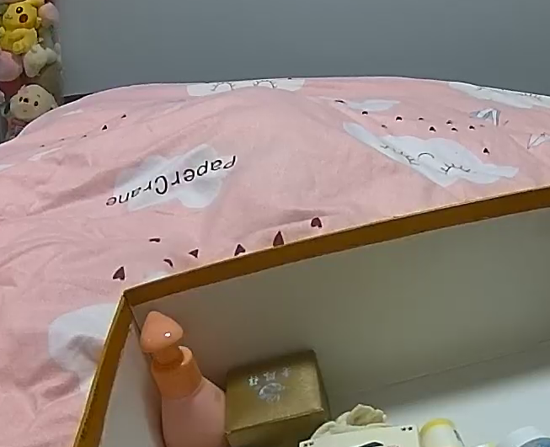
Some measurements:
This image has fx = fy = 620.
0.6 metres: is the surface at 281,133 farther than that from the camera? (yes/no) Yes.
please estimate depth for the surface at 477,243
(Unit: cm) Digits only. 36.5
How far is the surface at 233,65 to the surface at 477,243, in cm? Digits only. 197.6
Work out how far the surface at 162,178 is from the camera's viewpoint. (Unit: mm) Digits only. 771
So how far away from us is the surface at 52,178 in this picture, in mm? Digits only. 807
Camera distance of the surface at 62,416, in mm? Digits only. 388
